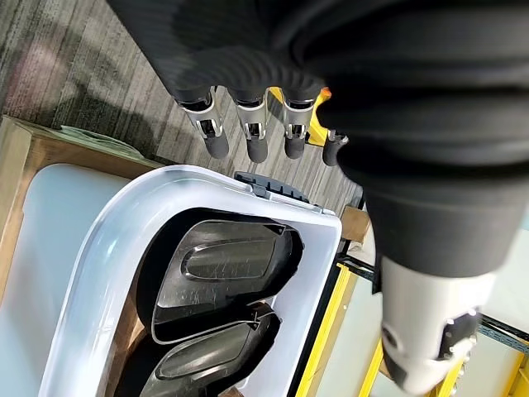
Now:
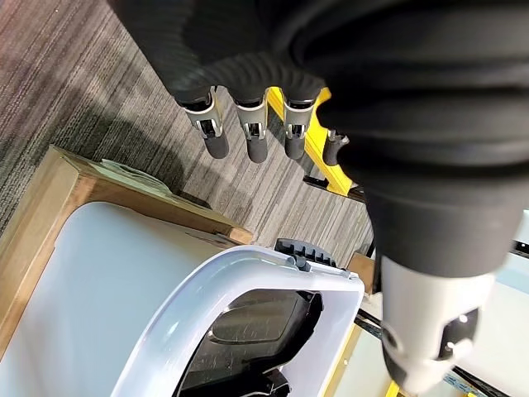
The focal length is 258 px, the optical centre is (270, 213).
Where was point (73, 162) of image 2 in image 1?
[26, 127]
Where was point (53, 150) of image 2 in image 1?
[6, 119]
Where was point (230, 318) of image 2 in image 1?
[204, 257]
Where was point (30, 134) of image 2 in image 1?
out of view
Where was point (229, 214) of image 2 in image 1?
hidden
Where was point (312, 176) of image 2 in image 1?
hidden
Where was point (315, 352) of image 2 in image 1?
[301, 289]
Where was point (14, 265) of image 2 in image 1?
out of view
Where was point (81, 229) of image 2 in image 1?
[44, 191]
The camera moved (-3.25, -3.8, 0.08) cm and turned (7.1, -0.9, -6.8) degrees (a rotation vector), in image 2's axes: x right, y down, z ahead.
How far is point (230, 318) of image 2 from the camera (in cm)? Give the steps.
Match in image 1: (204, 257)
Lens distortion: small
Without the rotation = (204, 257) rotated by (-7.1, 0.9, 6.8) degrees = (200, 282)
Shift in y = 282 - 318 = -36 px
Pixels from centre = 282 - 213 = 69 px
Depth = (focal length × move down - pixels from centre × move ahead) / shift = (258 × (-3.8) - 69 × 0.08) / (-36) = (-980.4 - 5.52) / (-36) = -985.92 / (-36) = 27.4 cm
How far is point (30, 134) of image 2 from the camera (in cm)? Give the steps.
Match in image 1: out of view, so can't triangulate
Depth by eye ≈ 40.5 cm
